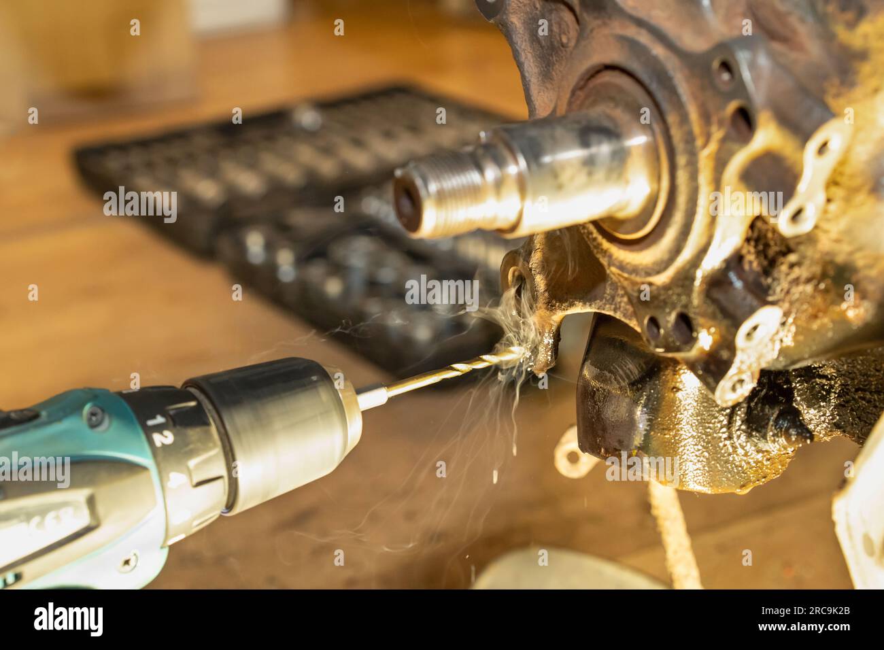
Operator: What's the distance to the spot at (700, 282) from the camera position? In centimeters, please.
Robot: 48.1
Operator: I'm wondering how far the twist drill bit located at (438, 376) is from the drill chuck located at (279, 425). In centimeters, please.
Robot: 8.1
Operator: Is the separation between the twist drill bit located at (438, 376) and the camera under 20 cm? Return a boolean.
Robot: false
